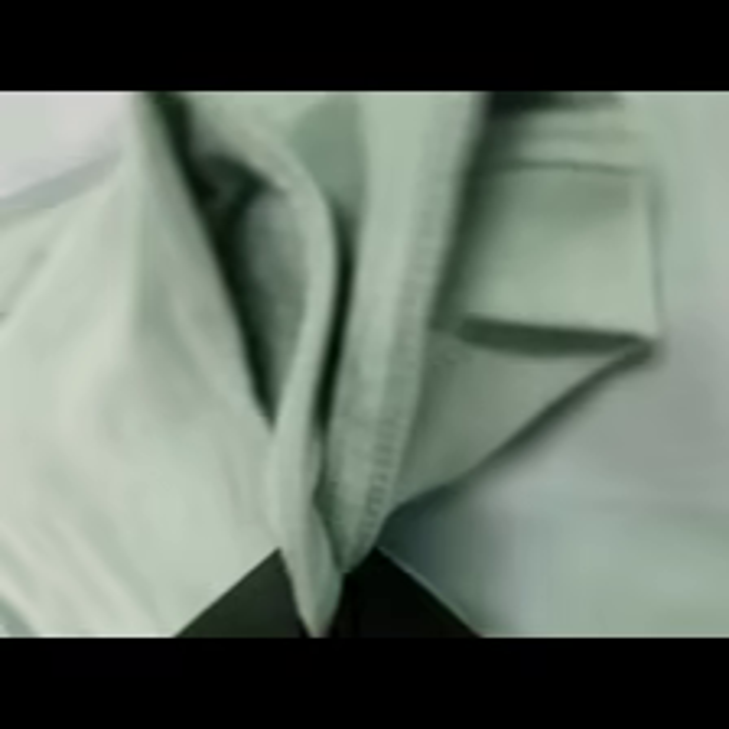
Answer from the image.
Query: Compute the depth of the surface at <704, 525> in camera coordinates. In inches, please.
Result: 6.2 in
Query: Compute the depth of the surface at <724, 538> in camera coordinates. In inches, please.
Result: 6.1 in
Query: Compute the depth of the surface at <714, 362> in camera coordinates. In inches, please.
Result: 5.6 in
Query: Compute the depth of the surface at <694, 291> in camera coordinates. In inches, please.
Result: 5.6 in
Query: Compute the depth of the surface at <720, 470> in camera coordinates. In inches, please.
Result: 5.9 in
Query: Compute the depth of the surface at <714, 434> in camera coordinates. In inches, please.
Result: 5.8 in
